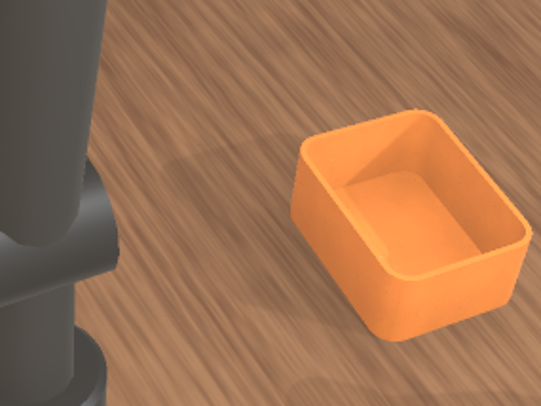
**What's the length of the vector from the spot at 92,86 to the spot at 223,169? I need it in centimeters.**
It comes to 33.8 cm.

**the depth at the spot at 393,215? I need it in centimeters.**
Roughly 87.9 cm.

**What depth would a depth sensor at the camera report for the bin at 409,222? I need it in centimeters.**
That's 87.6 cm.

**I'd like the distance from the camera to the spot at 92,86. I need it in centimeters.**
Depth: 56.1 cm.

**From where this photo was taken, how far away is the spot at 2,255? I need it in centimeters.**
The camera is 61.9 cm from the spot at 2,255.

